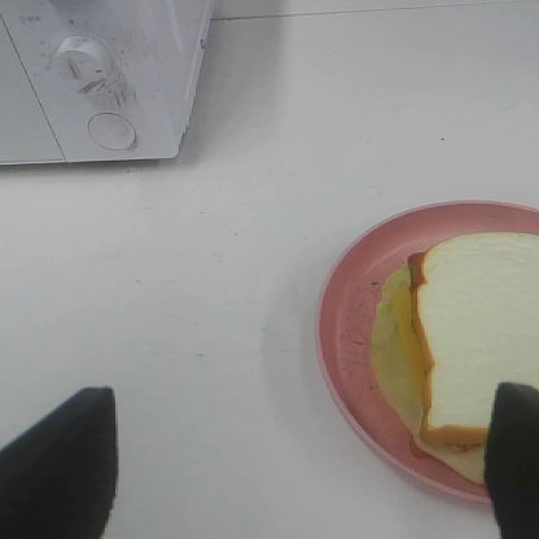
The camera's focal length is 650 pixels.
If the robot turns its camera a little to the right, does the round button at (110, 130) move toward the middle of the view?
No
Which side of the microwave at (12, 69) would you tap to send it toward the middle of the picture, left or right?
Left
